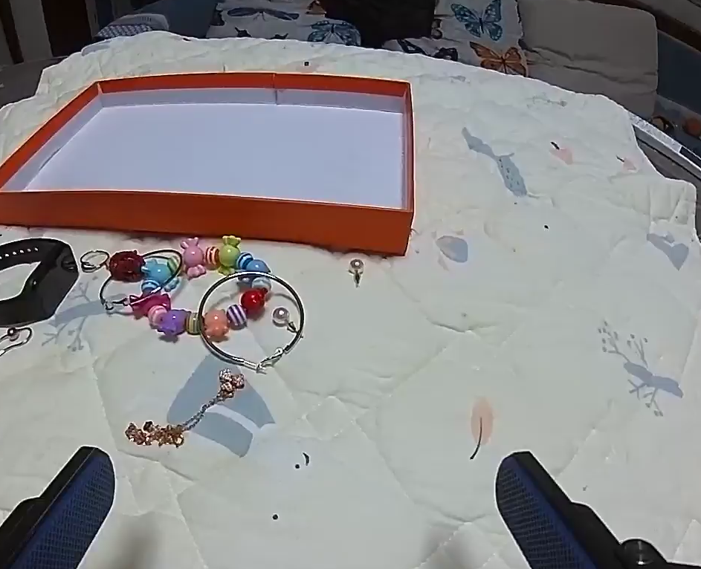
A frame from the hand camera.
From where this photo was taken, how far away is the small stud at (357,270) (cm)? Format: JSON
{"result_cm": 23.7}
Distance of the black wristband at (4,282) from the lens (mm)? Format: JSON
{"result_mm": 216}
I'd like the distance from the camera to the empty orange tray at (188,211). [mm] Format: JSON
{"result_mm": 236}
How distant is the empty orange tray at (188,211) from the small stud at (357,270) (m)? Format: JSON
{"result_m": 0.097}
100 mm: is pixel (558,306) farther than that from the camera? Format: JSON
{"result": true}
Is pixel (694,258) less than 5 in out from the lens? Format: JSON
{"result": false}
